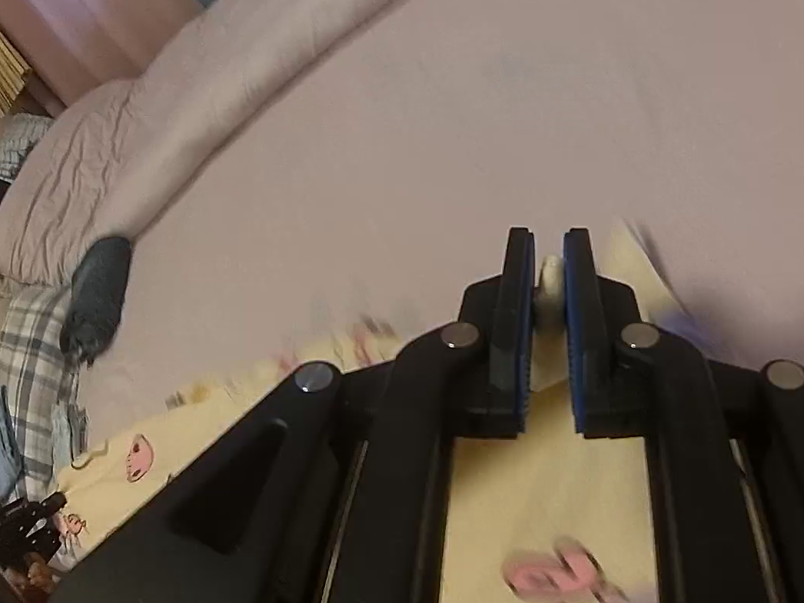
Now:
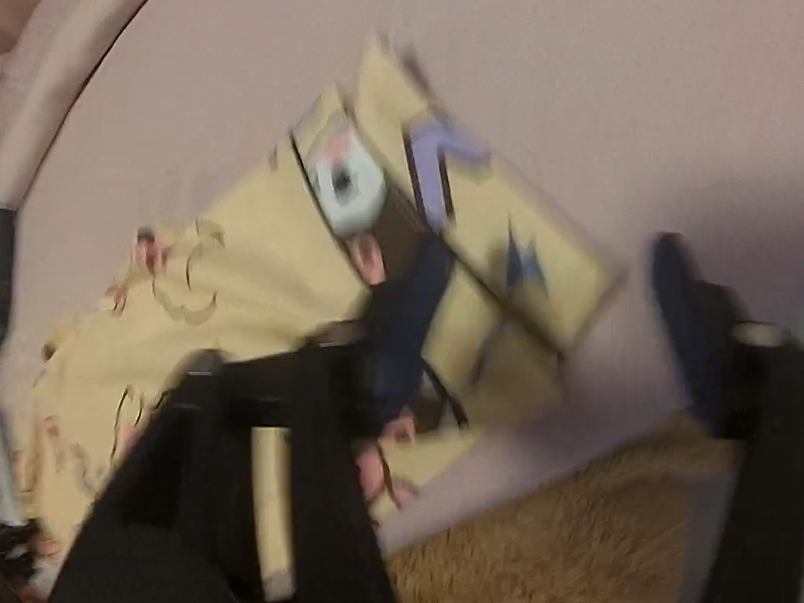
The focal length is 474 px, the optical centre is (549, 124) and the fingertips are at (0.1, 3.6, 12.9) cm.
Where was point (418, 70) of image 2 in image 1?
[657, 256]
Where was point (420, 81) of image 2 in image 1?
[661, 268]
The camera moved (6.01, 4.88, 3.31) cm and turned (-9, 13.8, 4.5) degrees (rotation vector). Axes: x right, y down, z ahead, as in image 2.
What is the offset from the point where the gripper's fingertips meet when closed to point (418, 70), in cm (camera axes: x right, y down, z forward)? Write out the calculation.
In image 1: (657, 256)
Lens distortion: small
With the camera's turn undone = (657, 256) rotated by (9, -13.8, -4.5) degrees = (546, 172)
Shift in x = 546 - 418 = 128 px
Pixels from centre = 546 - 549 = -3 px
Depth = (focal length * move right - pixels from centre * move ahead) / shift = (474 * 6.01 - (-3) * 3.31) / 128 = (2848.74 - (-9.93)) / 128 = 2858.67 / 128 = 22.3 cm
Right of the camera: about -6.4 cm
Down from the camera: about -2.6 cm
From the fingertips = (right, down, depth) - fingertips = (-6.4, -2.6, 22.3) - (0.1, 3.6, 12.9) = (-6.5, -6.2, 9.4) cm
Would the fingertips close on that exact spot? no
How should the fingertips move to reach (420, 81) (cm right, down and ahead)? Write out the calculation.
In image 1: (661, 268)
Lens distortion: small
With the camera's turn undone = (661, 268) rotated by (9, -13.8, -4.5) degrees = (550, 182)
Shift in x = 550 - 420 = 130 px
Pixels from centre = 550 - 549 = 1 px
Depth = (focal length * move right - pixels from centre * move ahead) / shift = (474 * 6.01 - 1 * 3.31) / 130 = (2848.74 - 3.31) / 130 = 2845.43 / 130 = 21.9 cm
Right of the camera = (x - centre x) * depth / focal length = (420 - 549) * 21.9 / 474 = -6.0 cm
Down from the camera = (y - centre y) * depth / focal length = (81 - 124) * 21.9 / 474 = -2.0 cm
From the fingertips = (right, down, depth) - fingertips = (-6.0, -2.0, 21.9) - (0.1, 3.6, 12.9) = (-6.1, -5.6, 9.0) cm
Would the fingertips close on that exact spot? no
